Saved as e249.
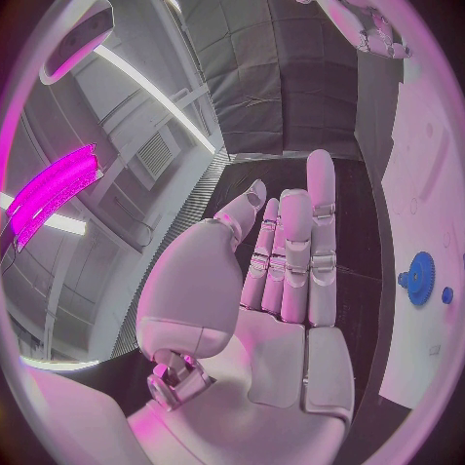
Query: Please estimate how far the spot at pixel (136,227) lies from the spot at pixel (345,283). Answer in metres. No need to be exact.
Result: 2.5
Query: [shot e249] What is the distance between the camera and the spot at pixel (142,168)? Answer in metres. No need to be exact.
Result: 1.6
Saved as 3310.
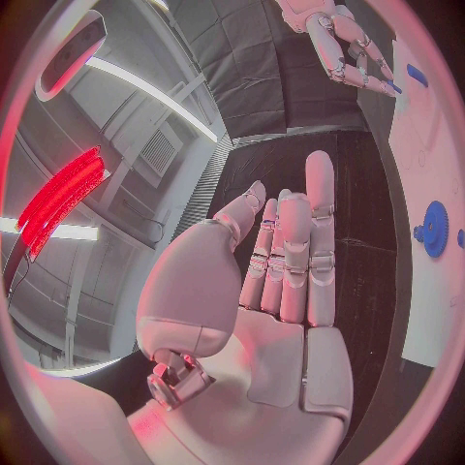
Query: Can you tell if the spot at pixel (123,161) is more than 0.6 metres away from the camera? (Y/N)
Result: Y
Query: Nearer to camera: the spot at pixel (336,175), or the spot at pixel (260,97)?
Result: spot at pixel (336,175)
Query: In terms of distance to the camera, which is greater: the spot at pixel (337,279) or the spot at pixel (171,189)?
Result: spot at pixel (171,189)
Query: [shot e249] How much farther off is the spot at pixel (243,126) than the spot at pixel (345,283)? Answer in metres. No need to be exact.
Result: 0.5
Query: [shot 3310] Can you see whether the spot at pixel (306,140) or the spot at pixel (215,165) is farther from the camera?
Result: spot at pixel (215,165)
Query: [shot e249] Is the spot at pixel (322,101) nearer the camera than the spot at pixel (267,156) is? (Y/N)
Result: Y
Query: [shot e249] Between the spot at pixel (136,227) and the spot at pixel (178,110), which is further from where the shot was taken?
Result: spot at pixel (136,227)
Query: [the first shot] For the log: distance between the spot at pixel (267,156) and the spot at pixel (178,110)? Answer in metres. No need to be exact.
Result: 1.1
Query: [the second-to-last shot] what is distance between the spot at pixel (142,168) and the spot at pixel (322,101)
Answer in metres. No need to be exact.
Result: 2.3
